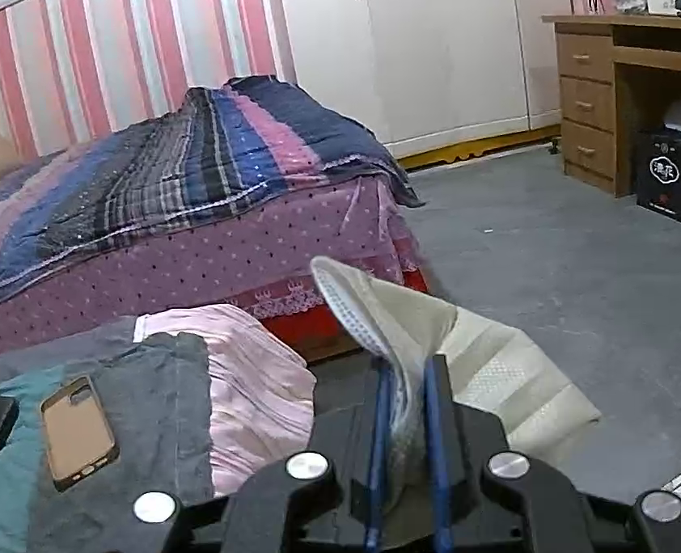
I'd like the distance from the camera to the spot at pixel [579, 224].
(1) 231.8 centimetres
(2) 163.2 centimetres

(2)

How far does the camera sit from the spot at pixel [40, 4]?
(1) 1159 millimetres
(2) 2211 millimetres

(2)

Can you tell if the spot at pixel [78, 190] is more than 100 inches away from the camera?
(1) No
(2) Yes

(1)

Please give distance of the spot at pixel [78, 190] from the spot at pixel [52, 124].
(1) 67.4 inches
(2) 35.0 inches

(1)

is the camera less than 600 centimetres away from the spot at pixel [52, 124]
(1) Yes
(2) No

(1)

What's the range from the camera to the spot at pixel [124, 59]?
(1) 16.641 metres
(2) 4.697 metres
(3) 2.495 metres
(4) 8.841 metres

(3)

